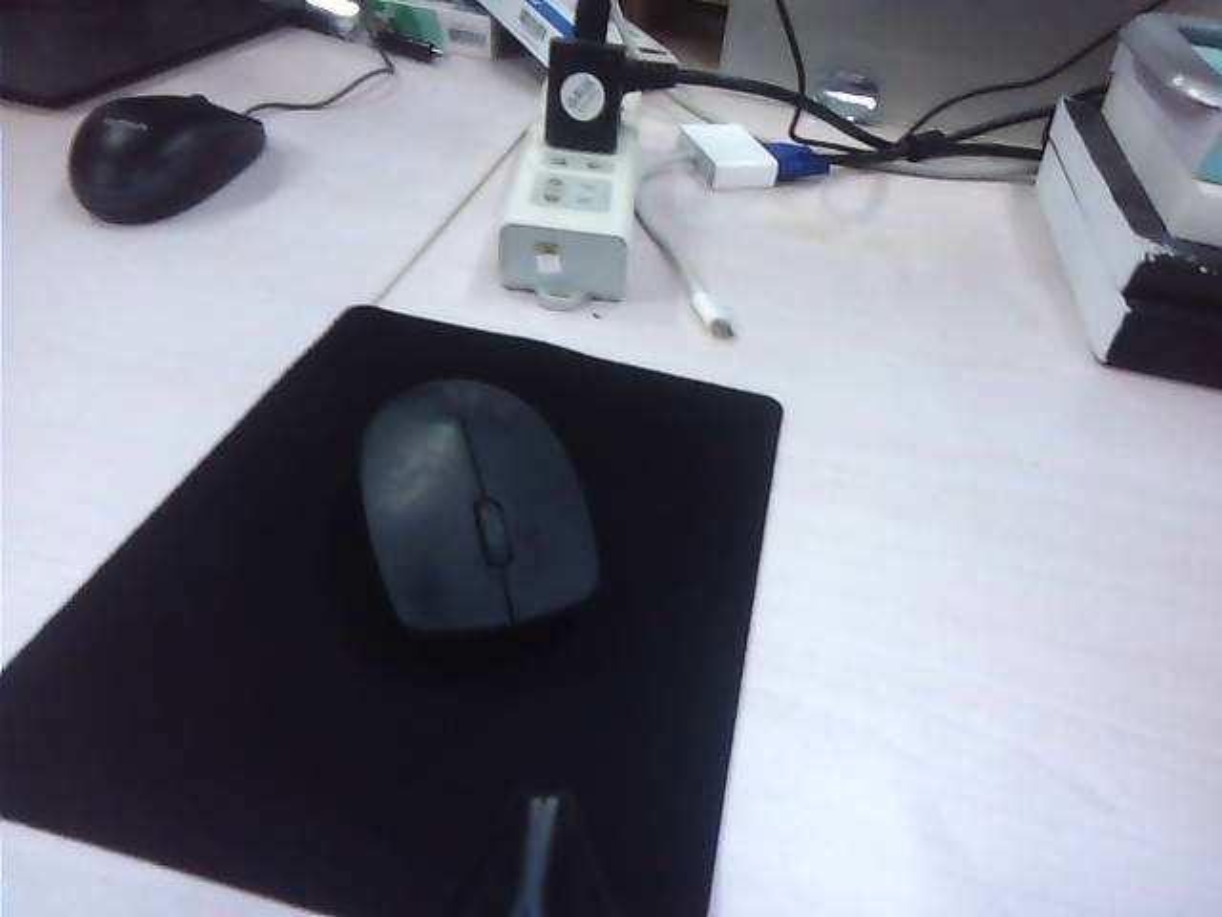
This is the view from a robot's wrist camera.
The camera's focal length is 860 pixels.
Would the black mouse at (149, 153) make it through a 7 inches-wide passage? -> yes
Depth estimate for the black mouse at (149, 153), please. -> ~15.2 inches
